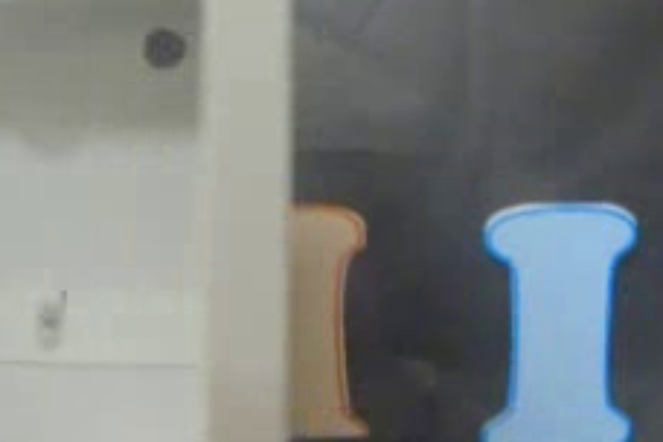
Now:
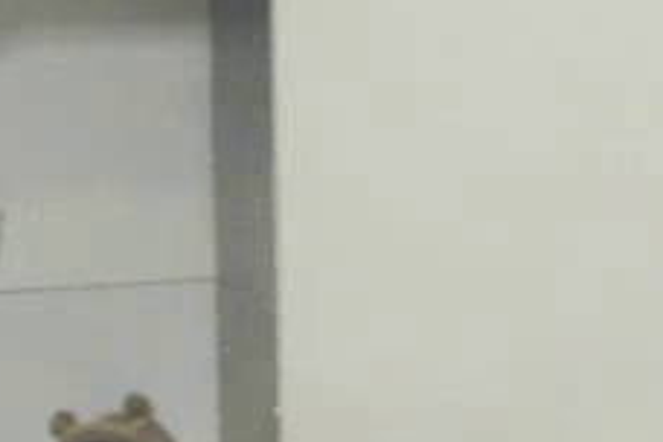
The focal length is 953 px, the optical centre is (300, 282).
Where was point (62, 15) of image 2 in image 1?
[127, 118]
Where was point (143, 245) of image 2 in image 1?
[196, 328]
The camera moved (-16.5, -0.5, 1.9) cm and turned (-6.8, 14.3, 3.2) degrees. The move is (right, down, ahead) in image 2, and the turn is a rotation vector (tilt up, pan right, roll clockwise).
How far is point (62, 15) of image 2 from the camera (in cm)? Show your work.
Same point in image 1: (127, 118)
Lens distortion: too large to triangulate
Depth ~ 70.5 cm
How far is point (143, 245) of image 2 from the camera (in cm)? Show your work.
Same point in image 1: (196, 328)
Lens distortion: too large to triangulate
Depth ~ 75.3 cm
